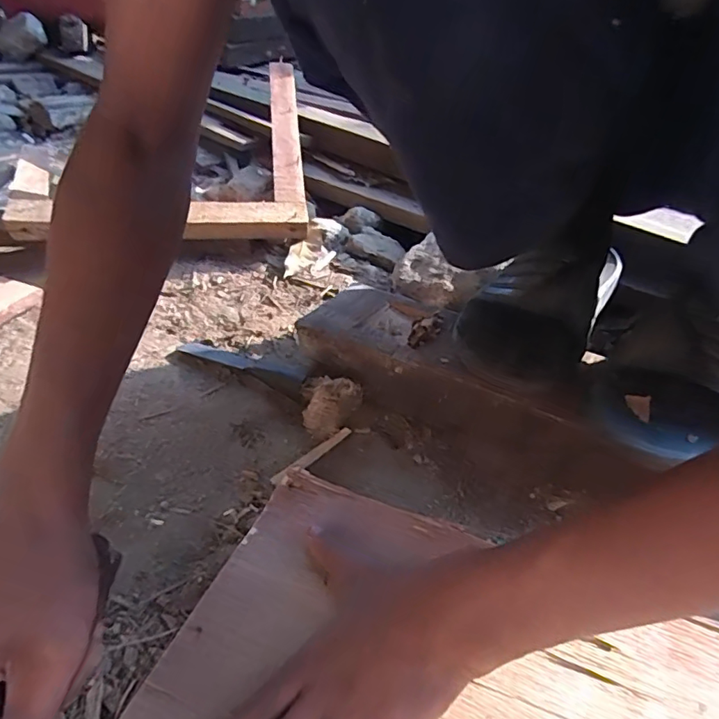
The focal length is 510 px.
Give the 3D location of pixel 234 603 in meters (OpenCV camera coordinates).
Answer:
(-0.080, 0.157, 0.329)

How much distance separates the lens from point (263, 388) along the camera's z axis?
49.5 cm

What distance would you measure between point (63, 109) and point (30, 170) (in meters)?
0.551

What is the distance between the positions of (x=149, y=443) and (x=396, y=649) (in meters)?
0.276

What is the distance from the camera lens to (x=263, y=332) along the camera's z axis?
0.565 m

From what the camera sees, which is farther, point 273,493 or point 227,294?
point 227,294

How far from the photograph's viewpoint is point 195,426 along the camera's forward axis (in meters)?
0.462

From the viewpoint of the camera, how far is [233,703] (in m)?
0.281

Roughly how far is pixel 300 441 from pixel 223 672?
0.183 m

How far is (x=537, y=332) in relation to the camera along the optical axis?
408 millimetres

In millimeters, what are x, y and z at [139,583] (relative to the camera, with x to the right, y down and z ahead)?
(-149, 152, 347)

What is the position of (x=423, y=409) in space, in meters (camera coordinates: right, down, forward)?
(0.056, 0.044, 0.449)

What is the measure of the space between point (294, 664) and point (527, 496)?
0.206m

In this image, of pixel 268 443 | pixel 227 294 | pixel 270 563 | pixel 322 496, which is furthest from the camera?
pixel 227 294

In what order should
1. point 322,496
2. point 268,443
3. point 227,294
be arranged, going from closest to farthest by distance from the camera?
point 322,496 → point 268,443 → point 227,294

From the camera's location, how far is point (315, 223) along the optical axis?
2.308ft

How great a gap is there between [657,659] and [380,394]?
0.269 metres

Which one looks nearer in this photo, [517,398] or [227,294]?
[517,398]

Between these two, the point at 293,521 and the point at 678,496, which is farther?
the point at 293,521

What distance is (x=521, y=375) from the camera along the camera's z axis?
39.4 centimetres

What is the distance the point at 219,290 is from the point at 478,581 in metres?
0.477

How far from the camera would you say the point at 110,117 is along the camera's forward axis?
0.964 ft

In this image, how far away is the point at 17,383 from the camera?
49.3cm
